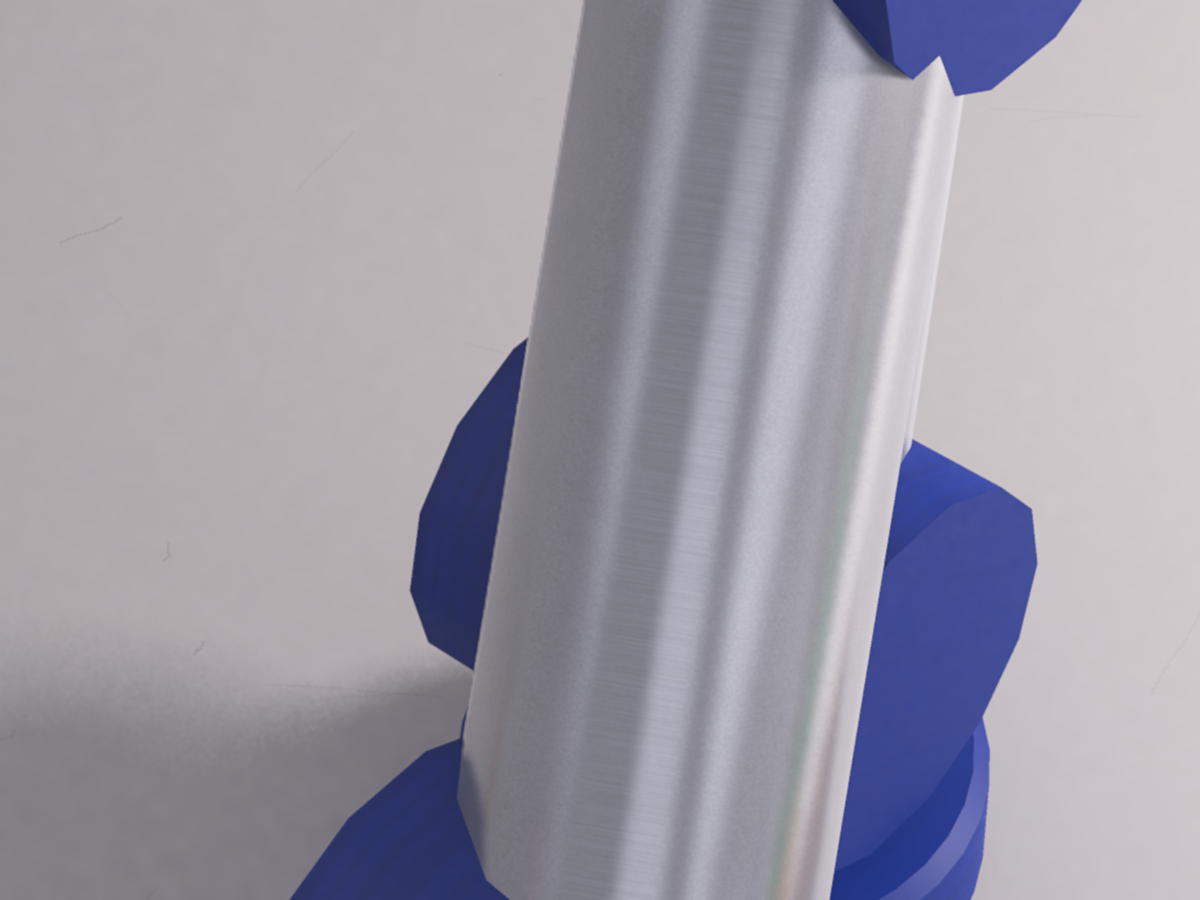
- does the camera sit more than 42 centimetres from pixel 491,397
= yes
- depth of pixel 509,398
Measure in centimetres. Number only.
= 80.2
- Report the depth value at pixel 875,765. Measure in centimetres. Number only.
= 80.1
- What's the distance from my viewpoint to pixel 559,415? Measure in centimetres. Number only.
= 66.8
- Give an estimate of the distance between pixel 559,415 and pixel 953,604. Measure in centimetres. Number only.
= 15.8
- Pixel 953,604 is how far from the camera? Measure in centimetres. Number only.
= 79.5
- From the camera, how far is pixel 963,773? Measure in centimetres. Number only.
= 85.2
